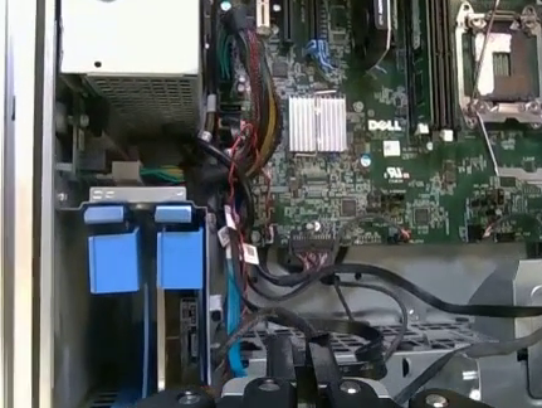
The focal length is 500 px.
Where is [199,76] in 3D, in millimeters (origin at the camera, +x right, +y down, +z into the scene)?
(-34, -60, 232)

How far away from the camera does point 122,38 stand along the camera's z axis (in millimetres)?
221

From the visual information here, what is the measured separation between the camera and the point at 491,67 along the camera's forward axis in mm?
402

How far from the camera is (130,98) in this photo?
0.853 ft

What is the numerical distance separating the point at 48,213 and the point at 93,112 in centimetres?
6.5

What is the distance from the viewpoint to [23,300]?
357 mm

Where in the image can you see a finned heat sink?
(316, 125)

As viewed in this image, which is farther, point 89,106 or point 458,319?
point 458,319

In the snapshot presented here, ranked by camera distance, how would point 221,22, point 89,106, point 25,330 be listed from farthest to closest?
point 25,330, point 221,22, point 89,106

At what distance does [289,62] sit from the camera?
14.97 inches

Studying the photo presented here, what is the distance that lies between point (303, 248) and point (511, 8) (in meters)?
0.261

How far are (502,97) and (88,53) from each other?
0.324m

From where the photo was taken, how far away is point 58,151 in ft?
0.768

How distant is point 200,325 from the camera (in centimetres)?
23.3

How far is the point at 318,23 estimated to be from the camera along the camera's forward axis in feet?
1.258

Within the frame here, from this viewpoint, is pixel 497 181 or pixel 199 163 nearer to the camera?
pixel 199 163

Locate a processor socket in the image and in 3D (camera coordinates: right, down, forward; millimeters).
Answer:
(508, 66), at (192, -111, 405)

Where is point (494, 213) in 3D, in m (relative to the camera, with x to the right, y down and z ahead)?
(0.176, 0.007, 0.396)

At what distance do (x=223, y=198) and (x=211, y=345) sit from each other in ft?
0.336
